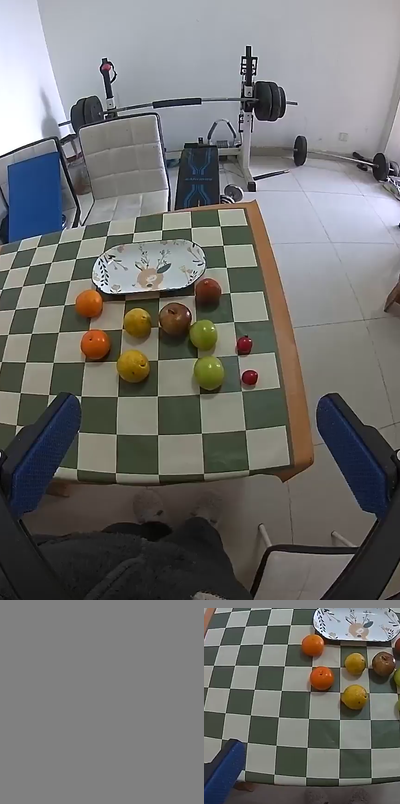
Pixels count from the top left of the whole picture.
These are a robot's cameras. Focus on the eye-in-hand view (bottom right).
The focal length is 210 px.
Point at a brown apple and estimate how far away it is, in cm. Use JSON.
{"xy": [384, 664], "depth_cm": 52.8}
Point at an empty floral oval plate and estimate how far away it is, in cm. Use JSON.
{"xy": [328, 611], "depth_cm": 64.9}
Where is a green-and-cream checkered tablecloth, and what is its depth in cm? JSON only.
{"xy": [260, 686], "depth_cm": 55.5}
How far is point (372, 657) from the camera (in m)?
0.594
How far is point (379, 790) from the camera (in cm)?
104.5
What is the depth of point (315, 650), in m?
0.564
